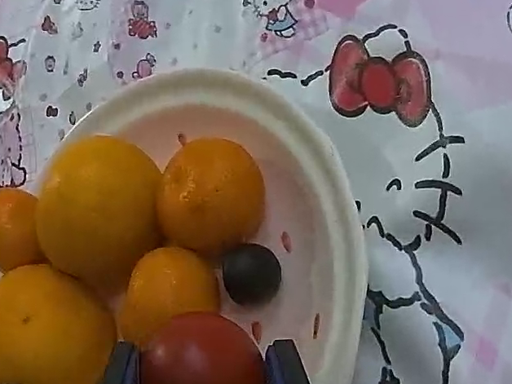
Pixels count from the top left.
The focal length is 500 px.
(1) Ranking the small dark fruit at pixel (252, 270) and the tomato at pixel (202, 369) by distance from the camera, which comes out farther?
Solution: small dark fruit
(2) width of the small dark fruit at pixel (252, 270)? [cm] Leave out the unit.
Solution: 2.1
